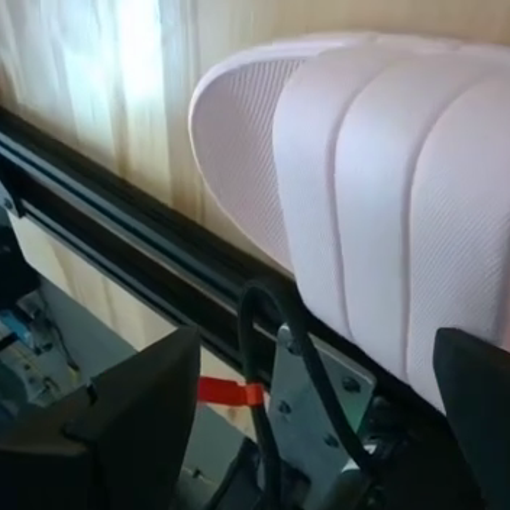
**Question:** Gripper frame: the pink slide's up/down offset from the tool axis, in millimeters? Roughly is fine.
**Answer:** 39 millimeters up.

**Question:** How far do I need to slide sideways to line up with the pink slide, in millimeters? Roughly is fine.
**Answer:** 29 millimeters to the right.

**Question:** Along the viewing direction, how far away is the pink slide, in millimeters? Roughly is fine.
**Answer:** Approx. 89 millimeters.

